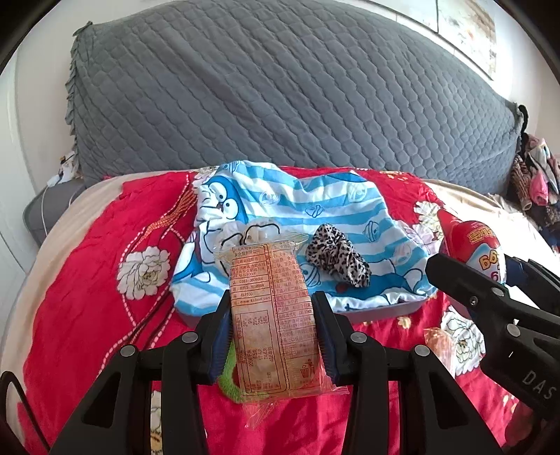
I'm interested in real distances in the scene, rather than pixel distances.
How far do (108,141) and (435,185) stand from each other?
1032mm

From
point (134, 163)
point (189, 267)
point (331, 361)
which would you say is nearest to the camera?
point (331, 361)

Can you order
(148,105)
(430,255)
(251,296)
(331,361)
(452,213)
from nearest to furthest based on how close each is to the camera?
(331,361) < (251,296) < (430,255) < (452,213) < (148,105)

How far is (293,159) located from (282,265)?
0.530 metres

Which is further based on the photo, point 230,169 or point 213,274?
point 230,169

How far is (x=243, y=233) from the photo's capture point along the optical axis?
0.881 feet

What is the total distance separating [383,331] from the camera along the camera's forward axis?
8.87 inches

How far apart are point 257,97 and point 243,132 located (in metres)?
0.104

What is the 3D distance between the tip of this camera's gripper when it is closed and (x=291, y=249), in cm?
3.4

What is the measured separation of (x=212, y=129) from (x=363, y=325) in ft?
1.837

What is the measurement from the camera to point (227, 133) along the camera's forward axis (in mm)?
521

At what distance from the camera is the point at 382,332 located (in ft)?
0.736

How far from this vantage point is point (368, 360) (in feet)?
0.210

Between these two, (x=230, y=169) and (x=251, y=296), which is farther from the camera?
(x=230, y=169)

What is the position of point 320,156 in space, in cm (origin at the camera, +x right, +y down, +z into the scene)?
(12.5, -23.9, 58.3)

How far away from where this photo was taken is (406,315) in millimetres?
238

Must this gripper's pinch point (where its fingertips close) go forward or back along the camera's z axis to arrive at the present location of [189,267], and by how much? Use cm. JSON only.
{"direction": "forward", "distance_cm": 11.6}

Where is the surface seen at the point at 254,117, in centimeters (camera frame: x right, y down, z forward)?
(-5.9, -32.4, 50.2)

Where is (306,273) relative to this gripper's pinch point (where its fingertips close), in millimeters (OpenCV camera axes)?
(40, 10, 154)

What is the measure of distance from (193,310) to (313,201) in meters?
0.250

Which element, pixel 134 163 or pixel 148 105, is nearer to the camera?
pixel 148 105

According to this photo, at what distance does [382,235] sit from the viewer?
0.309 m

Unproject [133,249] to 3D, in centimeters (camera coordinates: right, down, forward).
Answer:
(-22.5, 1.5, 28.5)

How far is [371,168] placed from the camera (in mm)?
613

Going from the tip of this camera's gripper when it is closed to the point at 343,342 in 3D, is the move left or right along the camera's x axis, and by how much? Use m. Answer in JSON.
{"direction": "right", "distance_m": 0.026}

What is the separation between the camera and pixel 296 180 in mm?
364
